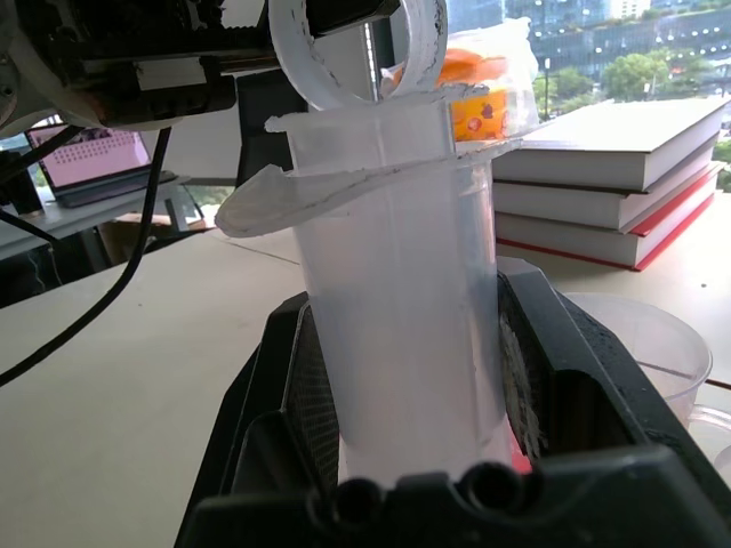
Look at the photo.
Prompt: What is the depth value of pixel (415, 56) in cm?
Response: From the lens, pixel (415, 56) is about 8 cm away.

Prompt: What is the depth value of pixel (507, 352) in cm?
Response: From the lens, pixel (507, 352) is about 8 cm away.

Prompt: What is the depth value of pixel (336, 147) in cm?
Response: From the lens, pixel (336, 147) is about 7 cm away.

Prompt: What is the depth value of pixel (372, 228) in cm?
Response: From the lens, pixel (372, 228) is about 7 cm away.

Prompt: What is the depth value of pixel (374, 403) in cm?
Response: From the lens, pixel (374, 403) is about 8 cm away.

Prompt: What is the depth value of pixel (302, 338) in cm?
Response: From the lens, pixel (302, 338) is about 8 cm away.

